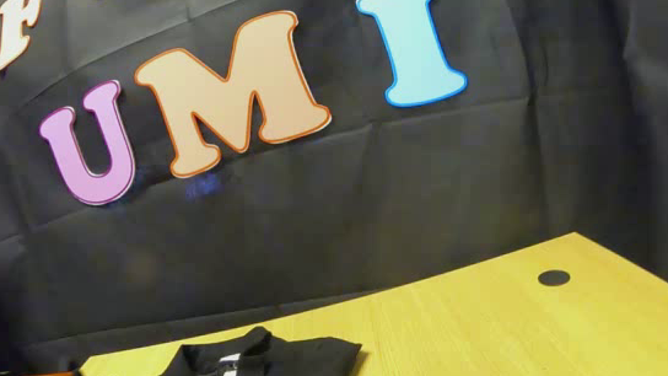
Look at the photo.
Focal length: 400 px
From the viewpoint of this photo, the table at (x=578, y=358) is three hundred seventy-nine millimetres away.
In the comparison between point (x=127, y=197) and point (x=481, y=347), the closer to the camera is point (x=481, y=347).
By my estimate, point (x=402, y=251) is eight hundred forty-three millimetres from the camera.
